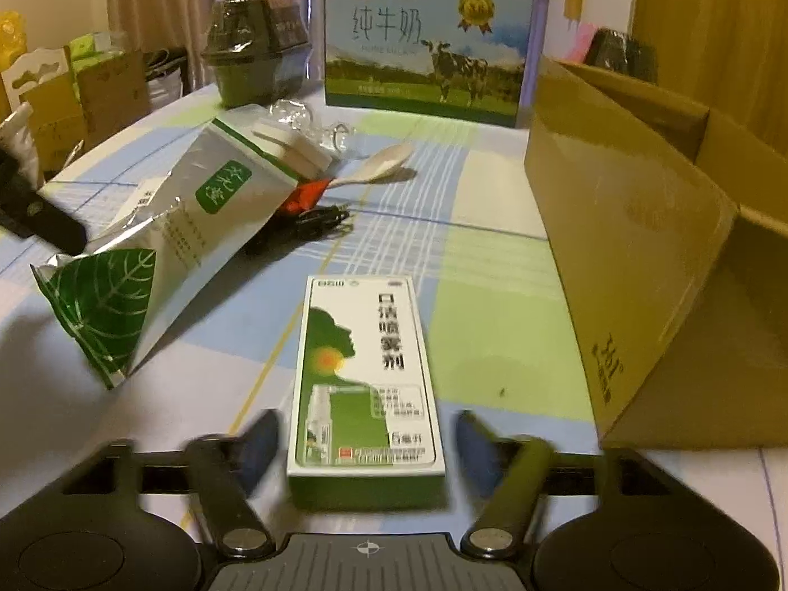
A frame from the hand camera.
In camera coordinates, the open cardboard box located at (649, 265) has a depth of 14.3 centimetres.
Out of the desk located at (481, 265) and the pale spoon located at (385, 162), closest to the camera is the desk.
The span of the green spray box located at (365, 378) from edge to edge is 5.3 centimetres.
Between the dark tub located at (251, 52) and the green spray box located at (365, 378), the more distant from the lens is the dark tub.
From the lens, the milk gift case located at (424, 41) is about 44.8 centimetres away.
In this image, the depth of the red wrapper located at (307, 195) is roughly 30.3 centimetres.
